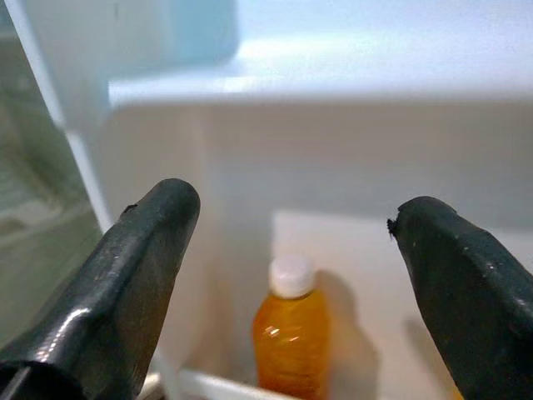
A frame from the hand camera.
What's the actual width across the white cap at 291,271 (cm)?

3.2 centimetres.

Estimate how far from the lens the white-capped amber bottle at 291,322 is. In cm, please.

23.6 centimetres.

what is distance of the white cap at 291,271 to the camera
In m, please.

0.229 metres.

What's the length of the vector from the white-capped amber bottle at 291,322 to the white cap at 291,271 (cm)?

3.9 centimetres.

